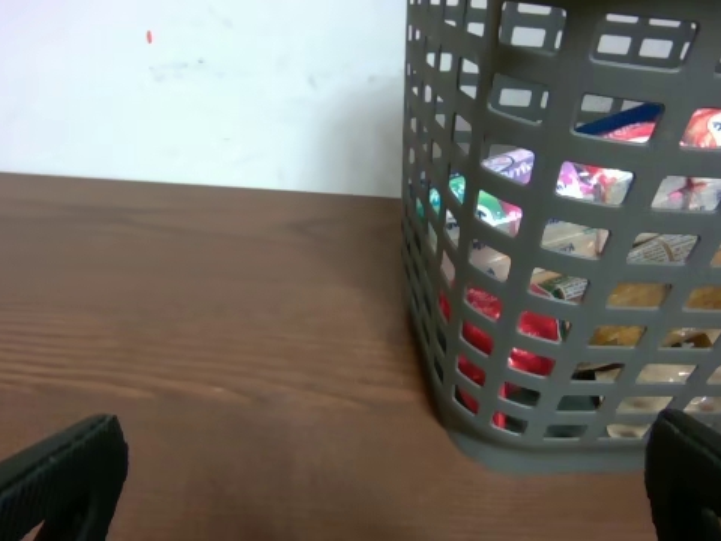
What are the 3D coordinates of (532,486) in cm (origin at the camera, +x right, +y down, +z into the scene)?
(10.0, 12.5, 28.2)

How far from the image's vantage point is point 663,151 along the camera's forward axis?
6.18 inches

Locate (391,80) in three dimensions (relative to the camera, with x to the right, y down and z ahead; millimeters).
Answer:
(35, -215, 552)

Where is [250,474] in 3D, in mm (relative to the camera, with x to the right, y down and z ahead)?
(-62, 114, 272)

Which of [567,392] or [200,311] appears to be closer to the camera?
[567,392]

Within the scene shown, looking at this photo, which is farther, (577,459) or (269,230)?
(269,230)

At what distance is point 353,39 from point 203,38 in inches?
6.43

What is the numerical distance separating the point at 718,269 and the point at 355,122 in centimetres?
44.9

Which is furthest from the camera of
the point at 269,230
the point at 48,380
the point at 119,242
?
the point at 269,230

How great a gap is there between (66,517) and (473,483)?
0.242 m

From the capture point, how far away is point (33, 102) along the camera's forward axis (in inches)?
21.92

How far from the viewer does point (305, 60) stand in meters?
0.540

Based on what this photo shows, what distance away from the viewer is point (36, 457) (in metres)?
0.073

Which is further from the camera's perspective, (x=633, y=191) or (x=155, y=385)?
(x=155, y=385)

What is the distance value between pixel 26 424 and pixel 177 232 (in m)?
0.254

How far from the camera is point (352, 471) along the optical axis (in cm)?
28.0

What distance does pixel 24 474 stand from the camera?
7.0 cm

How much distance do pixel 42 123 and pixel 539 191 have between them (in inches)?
23.99

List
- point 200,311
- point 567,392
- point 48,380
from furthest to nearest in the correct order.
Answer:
1. point 200,311
2. point 48,380
3. point 567,392

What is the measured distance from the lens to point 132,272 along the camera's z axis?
431 millimetres

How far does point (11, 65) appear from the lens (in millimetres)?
535

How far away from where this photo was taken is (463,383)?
0.258 meters

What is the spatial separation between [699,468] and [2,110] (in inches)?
27.98
